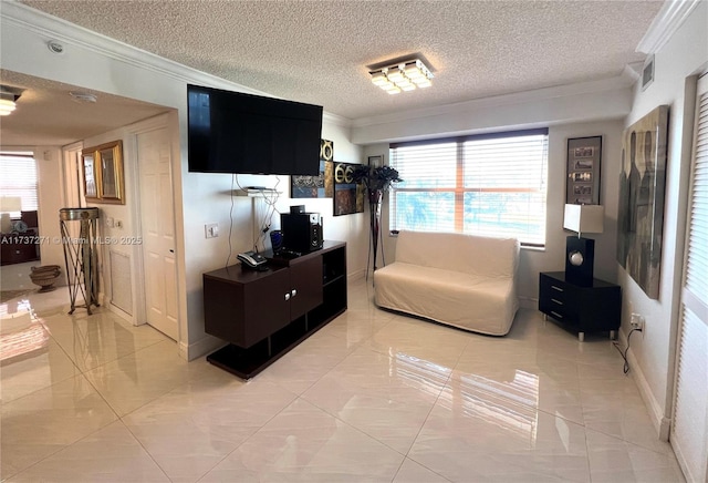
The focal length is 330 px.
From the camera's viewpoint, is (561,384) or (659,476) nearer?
(659,476)

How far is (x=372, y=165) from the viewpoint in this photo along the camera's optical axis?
196 inches

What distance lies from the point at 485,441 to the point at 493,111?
3235mm

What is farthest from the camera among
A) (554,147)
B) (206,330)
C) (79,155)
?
(79,155)

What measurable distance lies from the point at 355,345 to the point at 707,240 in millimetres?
2440

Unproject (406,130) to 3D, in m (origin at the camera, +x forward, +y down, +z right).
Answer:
(4.26, -1.44, 0.68)

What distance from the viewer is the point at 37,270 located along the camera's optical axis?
4629mm

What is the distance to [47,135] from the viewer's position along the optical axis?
3854 millimetres

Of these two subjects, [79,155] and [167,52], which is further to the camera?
[79,155]

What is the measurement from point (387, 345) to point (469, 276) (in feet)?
4.39

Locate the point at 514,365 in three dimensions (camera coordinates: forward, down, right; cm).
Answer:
(270, 101, 132)

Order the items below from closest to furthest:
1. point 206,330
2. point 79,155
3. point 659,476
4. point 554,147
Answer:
point 659,476
point 206,330
point 554,147
point 79,155

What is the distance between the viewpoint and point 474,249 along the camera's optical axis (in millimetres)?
3836

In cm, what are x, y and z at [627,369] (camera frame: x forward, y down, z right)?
(256, 99, 213)

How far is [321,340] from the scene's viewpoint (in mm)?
3168

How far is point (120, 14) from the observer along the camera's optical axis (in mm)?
1834

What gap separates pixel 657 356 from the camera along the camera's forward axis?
2.05 m

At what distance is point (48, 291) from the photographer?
4.65 meters

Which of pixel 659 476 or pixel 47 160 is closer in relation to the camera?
pixel 659 476

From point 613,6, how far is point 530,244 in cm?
258

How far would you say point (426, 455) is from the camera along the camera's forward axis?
178cm

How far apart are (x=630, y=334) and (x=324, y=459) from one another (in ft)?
8.40

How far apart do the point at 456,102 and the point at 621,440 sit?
3346 millimetres
